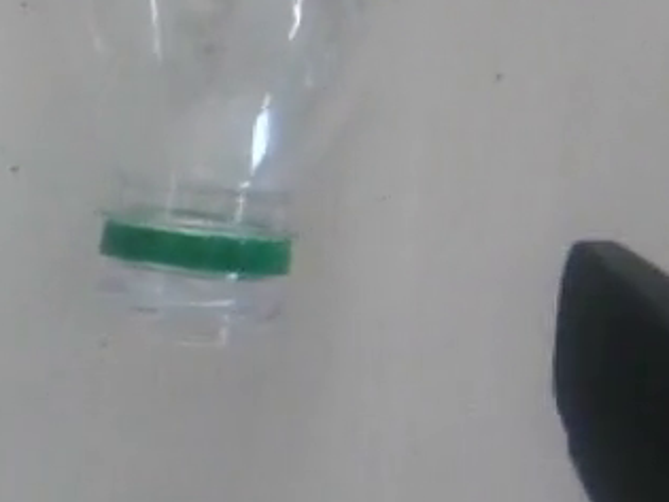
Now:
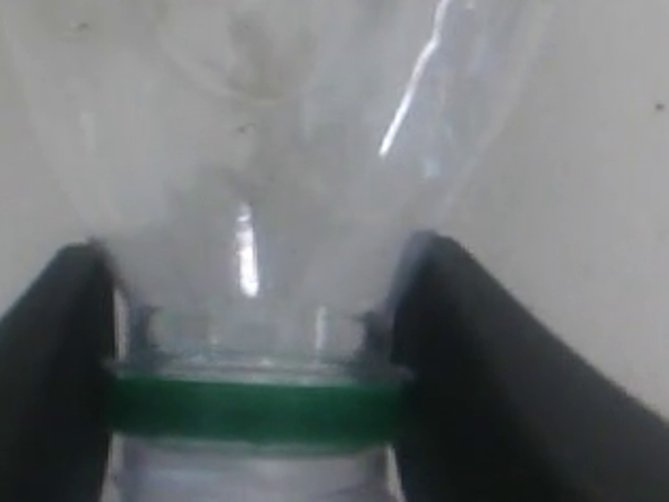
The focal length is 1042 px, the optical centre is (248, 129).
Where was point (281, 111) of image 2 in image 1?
[238, 39]
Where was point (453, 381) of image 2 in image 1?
on the gripper
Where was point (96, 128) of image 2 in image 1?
[110, 31]
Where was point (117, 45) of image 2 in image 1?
out of view
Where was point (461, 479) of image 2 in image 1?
on the gripper
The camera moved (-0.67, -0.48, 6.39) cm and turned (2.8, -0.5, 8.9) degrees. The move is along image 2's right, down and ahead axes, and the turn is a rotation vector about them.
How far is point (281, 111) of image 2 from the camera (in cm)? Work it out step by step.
In image 1: (238, 39)
Lens distortion: small
Corrected for the turn = (238, 39) rotated by (-2.8, 0.5, -8.9) degrees = (237, 92)
Parallax in x = 237 - 281 = -44 px
Pixels from centre = 237 - 248 = -11 px
Depth = (focal length × move right - pixels from centre × move ahead) / parallax = (1042 × (-0.67) - (-11) × 6.39) / (-44) = (-698.14 - (-70.29)) / (-44) = -627.85 / (-44) = 14.3 cm
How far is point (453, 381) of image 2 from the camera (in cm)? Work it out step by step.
In image 1: it moves with the camera, so can't triangulate
Depth ≈ 9.7 cm
